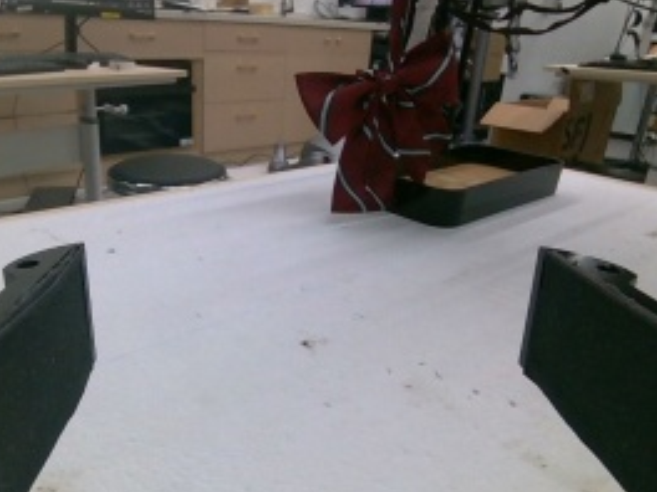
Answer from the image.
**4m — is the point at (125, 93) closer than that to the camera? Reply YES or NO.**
YES.

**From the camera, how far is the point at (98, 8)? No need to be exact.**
1.7m.

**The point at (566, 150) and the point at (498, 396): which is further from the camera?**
The point at (566, 150).

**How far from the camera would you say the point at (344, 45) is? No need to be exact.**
3.4m.

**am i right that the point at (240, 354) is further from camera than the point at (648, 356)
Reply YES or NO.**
YES.

